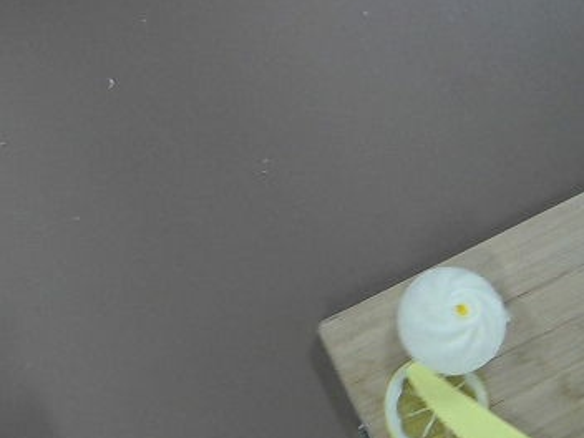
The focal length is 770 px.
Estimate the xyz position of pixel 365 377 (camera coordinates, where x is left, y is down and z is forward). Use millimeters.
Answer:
(-42, 91, 447)

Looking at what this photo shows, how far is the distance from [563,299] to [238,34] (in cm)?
27.3

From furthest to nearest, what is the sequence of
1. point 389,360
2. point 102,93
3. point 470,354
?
1. point 102,93
2. point 389,360
3. point 470,354

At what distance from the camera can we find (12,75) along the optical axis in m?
0.53

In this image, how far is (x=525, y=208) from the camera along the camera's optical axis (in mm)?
493

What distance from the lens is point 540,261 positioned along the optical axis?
1.532 ft

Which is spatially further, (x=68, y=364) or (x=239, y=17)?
(x=239, y=17)

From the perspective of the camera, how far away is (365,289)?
0.48m

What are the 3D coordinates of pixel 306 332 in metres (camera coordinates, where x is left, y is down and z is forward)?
(-0.008, 0.069, 0.472)

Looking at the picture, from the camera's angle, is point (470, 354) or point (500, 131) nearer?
point (470, 354)

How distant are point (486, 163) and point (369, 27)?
0.12 m

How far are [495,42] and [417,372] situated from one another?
23.4 cm

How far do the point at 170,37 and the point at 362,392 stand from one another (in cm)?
27.3

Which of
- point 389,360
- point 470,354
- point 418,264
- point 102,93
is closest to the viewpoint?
point 470,354

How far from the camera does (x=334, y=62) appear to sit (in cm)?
52.6

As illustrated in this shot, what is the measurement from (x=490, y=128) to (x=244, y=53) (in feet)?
0.56

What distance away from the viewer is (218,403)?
460 mm

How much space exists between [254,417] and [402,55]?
10.14 inches

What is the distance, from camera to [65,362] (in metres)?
0.47

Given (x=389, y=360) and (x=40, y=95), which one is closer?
(x=389, y=360)

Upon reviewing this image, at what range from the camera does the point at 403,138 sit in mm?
509

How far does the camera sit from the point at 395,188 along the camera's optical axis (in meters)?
0.50

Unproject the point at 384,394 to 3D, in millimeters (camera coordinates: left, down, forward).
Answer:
(-52, 100, 444)
